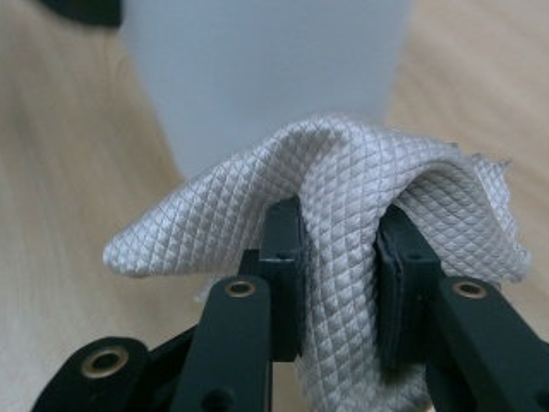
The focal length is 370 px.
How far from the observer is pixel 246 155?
3.67 inches

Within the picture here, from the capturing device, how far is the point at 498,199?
0.114 meters

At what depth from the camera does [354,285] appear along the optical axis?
0.079 meters

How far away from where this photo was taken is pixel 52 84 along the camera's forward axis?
213 millimetres

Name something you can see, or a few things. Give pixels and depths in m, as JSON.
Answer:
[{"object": "cloth", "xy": [340, 181], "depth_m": 0.087}]

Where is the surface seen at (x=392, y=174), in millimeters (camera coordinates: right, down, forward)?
(27, -7, 83)

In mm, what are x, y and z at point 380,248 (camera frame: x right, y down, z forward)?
(23, 9, 81)

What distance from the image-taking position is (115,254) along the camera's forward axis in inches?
4.00

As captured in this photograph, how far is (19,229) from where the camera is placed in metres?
0.167

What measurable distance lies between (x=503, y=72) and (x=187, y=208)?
18.8 centimetres

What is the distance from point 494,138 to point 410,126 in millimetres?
40

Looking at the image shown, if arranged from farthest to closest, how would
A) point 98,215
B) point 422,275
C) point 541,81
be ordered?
1. point 541,81
2. point 98,215
3. point 422,275

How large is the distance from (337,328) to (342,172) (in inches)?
1.38

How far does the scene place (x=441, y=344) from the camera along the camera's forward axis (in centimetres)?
6.7

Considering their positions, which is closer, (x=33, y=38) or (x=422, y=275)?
(x=422, y=275)

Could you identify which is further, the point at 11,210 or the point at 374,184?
the point at 11,210

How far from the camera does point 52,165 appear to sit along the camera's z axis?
18.3cm

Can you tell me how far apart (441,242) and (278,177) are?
1.85 inches
